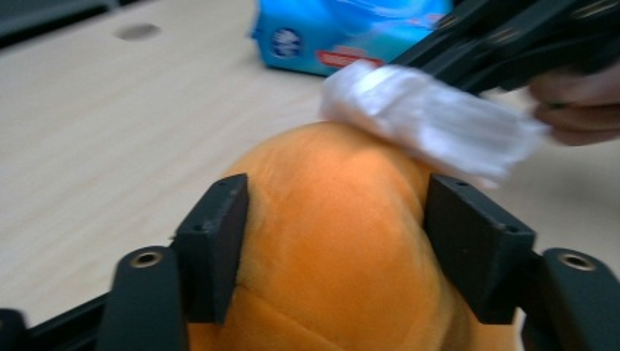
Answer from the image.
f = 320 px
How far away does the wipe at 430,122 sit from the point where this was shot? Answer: 96mm
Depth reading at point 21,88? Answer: 316mm
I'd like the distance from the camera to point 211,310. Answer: 69mm
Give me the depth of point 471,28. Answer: 121mm
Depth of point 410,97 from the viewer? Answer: 95mm
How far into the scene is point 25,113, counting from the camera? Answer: 286mm
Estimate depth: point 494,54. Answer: 104mm
